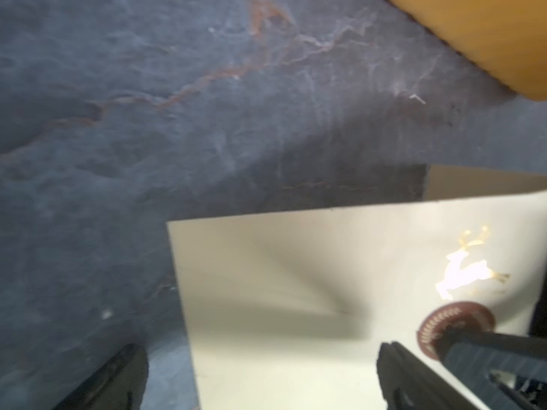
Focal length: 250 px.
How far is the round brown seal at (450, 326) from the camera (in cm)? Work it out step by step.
Physical size ≈ 3.2 cm
Edge pixels: (418, 344), (486, 307)
Apparent size = √((486 - 418)² + (344 - 307)²) = 77 px
Depth = focal length × physical size / apparent size = 250 × 3.2 / 77 = 10.4 cm
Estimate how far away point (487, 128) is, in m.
0.179
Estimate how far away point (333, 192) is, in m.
0.126
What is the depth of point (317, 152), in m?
0.117
